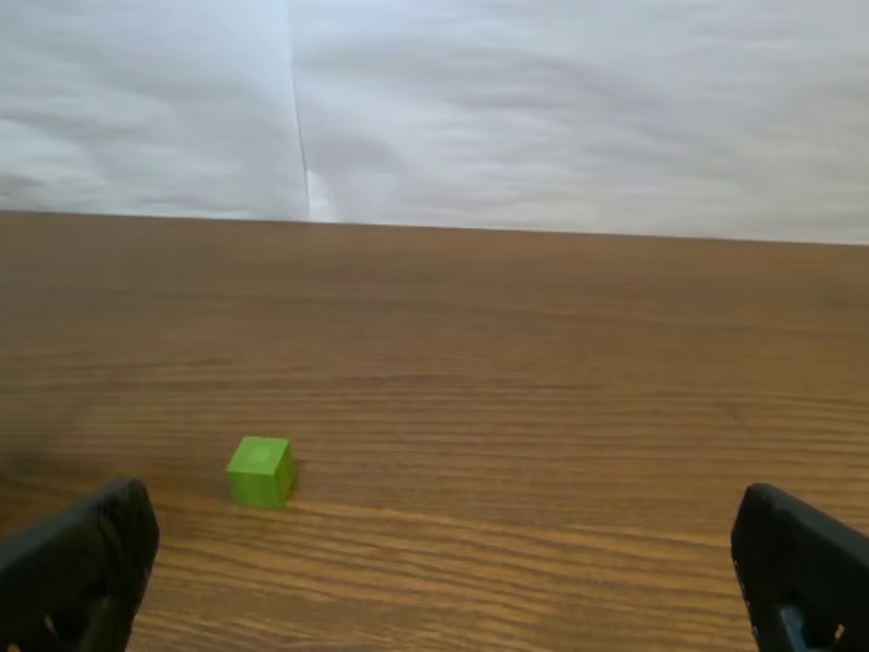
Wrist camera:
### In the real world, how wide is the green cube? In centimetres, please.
3.5 cm

